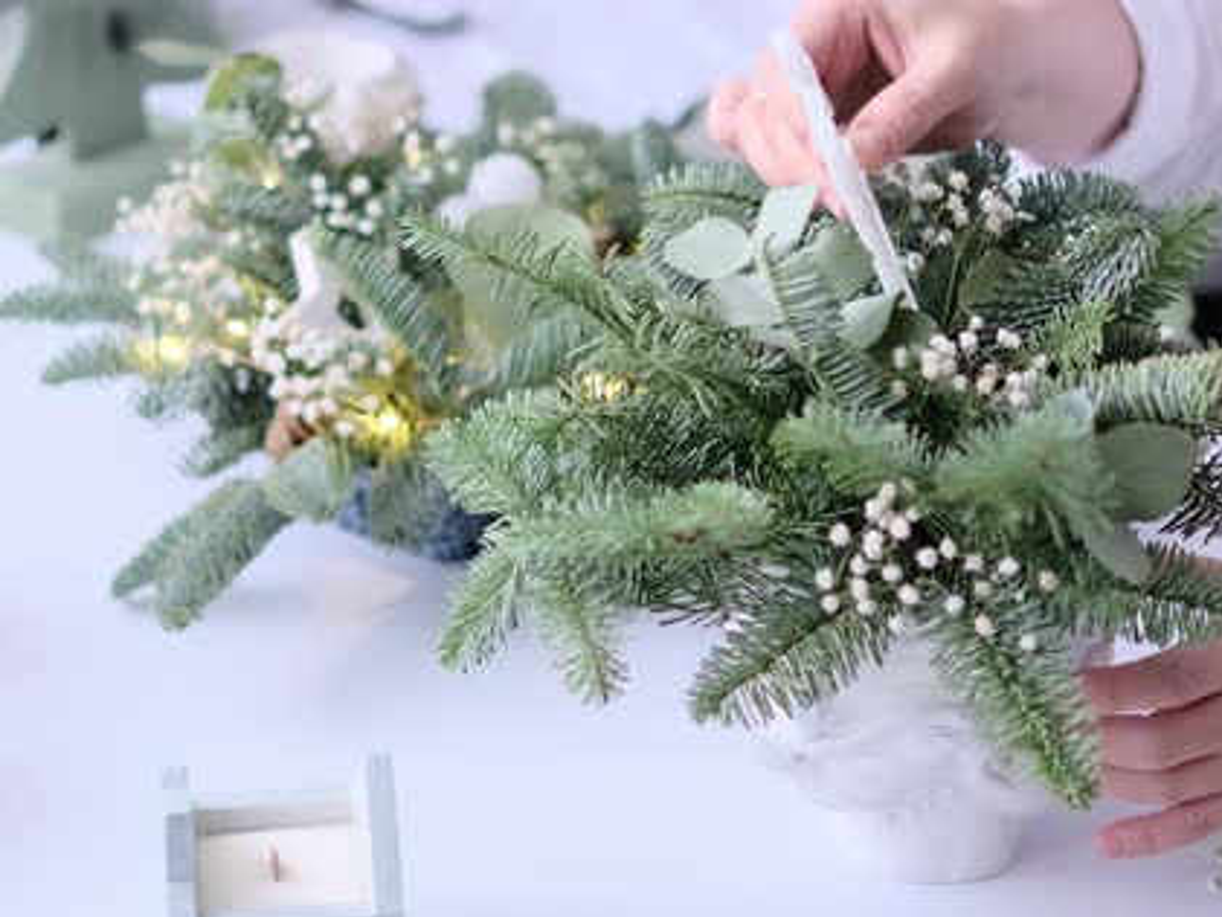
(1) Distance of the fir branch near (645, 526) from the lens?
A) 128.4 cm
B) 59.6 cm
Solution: A) 128.4 cm
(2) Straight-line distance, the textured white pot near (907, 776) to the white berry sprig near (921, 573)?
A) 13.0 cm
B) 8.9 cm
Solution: A) 13.0 cm
